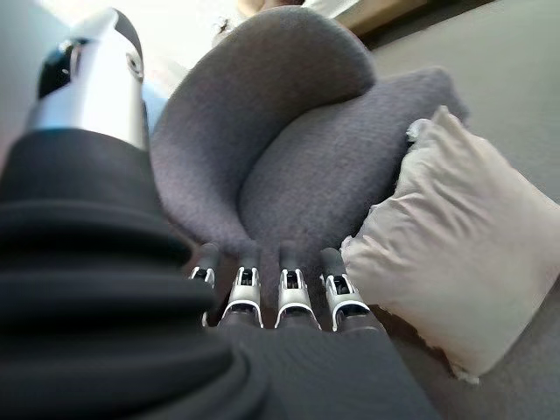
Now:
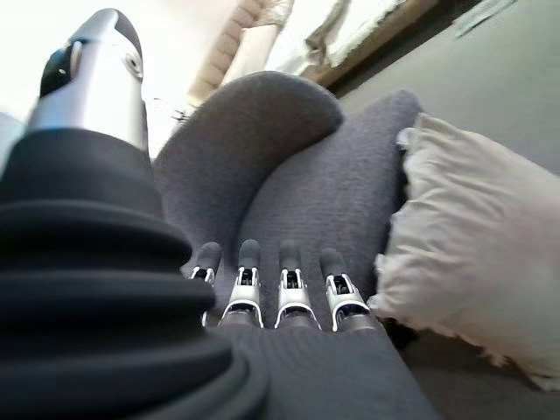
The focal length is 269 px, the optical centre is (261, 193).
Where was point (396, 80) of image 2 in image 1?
[471, 30]
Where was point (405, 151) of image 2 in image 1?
[412, 144]
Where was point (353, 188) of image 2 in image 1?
[347, 169]
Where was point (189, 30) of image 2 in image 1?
out of view
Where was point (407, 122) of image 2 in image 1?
[427, 110]
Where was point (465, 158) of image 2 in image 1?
[460, 170]
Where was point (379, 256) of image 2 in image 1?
[348, 238]
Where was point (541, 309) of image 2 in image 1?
[467, 319]
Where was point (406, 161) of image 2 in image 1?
[407, 155]
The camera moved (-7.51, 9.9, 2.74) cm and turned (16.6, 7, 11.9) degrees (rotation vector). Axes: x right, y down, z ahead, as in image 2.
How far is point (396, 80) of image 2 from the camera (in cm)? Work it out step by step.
In image 1: (471, 30)
Lens distortion: small
With the camera's turn undone = (471, 30) rotated by (-16.6, -7, -11.9) degrees = (378, 102)
Parallax in y = 102 - 80 = 22 px
Pixels from centre = 102 - 193 = -91 px
Depth = (focal length * move down - pixels from centre * move ahead) / parallax = (269 * 9.9 - (-91) * 2.74) / 22 = (2663.1 - (-249.34)) / 22 = 2912.44 / 22 = 132.4 cm
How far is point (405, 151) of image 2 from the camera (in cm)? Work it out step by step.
In image 1: (412, 144)
Lens distortion: small
With the camera's turn undone = (412, 144) rotated by (-16.6, -7, -11.9) degrees = (364, 198)
Parallax in y = 198 - 151 = 47 px
Pixels from centre = 198 - 193 = 5 px
Depth = (focal length * move down - pixels from centre * move ahead) / parallax = (269 * 9.9 - 5 * 2.74) / 47 = (2663.1 - 13.7) / 47 = 2649.4 / 47 = 56.4 cm
